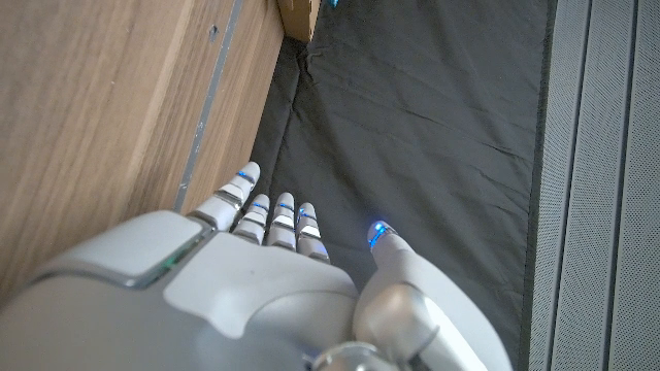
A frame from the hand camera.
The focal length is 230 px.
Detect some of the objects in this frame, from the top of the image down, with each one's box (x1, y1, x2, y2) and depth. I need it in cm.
black fabric sheet: [252, 0, 548, 365]; 64.9 cm
grey perforated panel: [529, 1, 589, 370]; 146.0 cm

